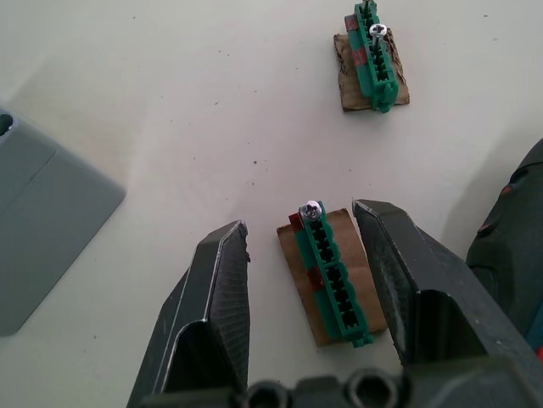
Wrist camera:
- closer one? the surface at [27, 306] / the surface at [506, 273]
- The surface at [506, 273]
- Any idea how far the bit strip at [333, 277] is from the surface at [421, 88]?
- 8.4 centimeters
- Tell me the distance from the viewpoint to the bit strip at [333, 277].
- 10.1 centimeters
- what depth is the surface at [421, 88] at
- 13.0 centimeters
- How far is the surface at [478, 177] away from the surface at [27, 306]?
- 16.5 centimeters
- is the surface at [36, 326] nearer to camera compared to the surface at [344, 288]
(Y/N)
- N
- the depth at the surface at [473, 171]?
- 11.5 centimeters
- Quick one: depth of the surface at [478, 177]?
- 11.4 centimeters
